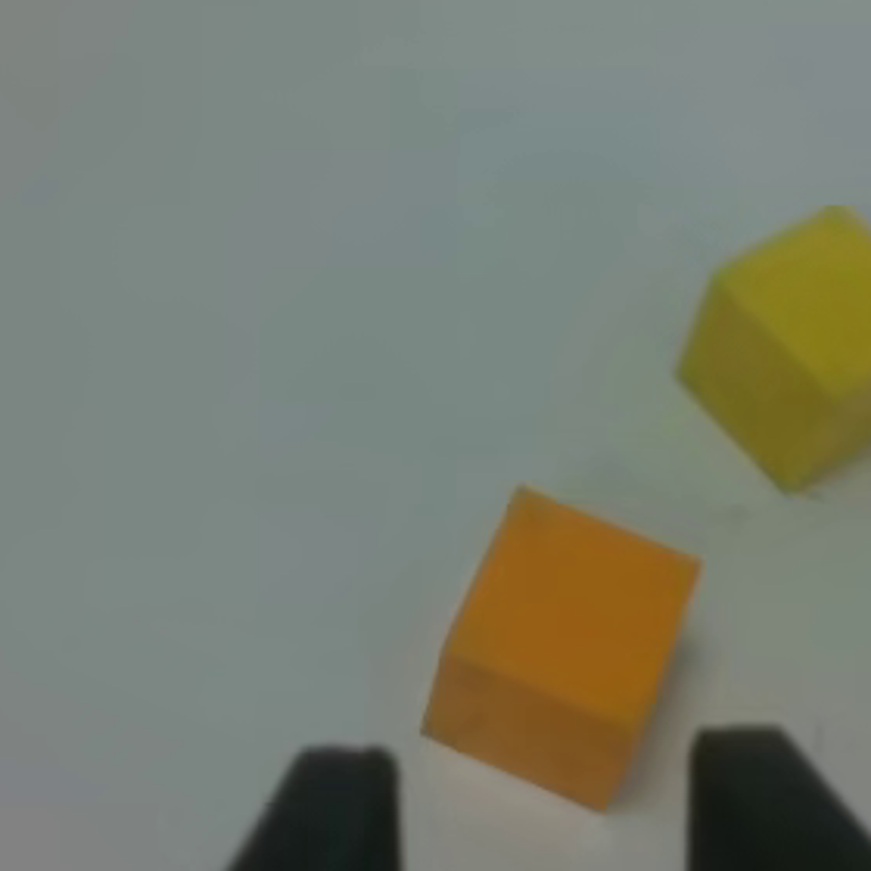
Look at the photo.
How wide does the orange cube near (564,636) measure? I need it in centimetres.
Around 4.0 cm, I'd say.
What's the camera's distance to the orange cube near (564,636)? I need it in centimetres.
Close to 36.1 cm.
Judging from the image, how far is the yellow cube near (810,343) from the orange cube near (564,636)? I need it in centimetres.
Approximately 9.3 cm.
